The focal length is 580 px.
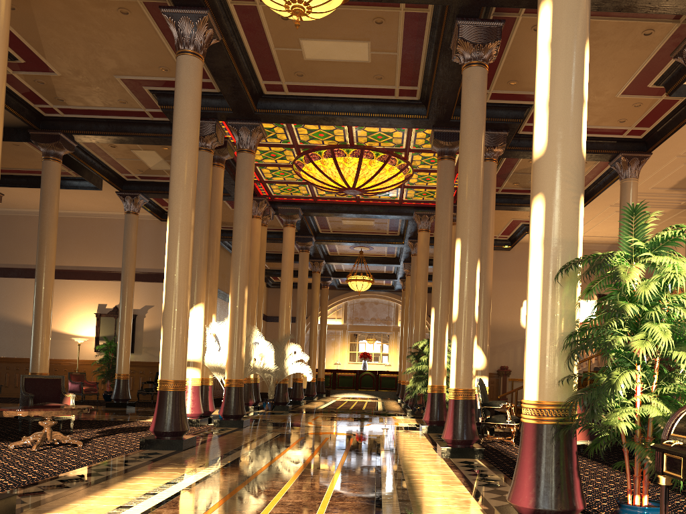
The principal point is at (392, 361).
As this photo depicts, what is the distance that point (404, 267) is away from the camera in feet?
80.0

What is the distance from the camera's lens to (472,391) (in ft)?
25.8

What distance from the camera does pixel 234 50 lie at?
907 centimetres

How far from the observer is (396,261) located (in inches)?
984

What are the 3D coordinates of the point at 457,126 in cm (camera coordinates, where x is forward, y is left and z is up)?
(1118, -126, 449)

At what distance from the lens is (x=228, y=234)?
21059mm

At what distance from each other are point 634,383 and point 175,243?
6383 millimetres

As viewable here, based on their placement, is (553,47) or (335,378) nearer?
(553,47)

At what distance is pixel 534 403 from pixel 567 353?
381 mm

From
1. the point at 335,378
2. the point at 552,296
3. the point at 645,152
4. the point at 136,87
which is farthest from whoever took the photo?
the point at 335,378

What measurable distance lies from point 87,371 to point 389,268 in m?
13.7

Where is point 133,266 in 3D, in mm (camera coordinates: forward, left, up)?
(16081, 7084, 2616)

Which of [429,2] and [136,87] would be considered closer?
[429,2]

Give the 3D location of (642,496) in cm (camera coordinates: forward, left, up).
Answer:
(350, -153, -82)

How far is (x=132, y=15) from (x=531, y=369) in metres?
8.35

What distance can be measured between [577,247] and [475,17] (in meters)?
5.54

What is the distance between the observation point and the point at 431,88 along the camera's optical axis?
32.3 feet

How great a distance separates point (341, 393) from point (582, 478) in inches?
913

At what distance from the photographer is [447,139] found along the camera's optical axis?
1125cm

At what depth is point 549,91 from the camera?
3.84 m

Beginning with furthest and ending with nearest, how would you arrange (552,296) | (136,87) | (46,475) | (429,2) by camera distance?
(136,87) → (429,2) → (46,475) → (552,296)

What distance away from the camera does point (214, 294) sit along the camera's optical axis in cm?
1211

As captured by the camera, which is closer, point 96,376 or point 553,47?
point 553,47
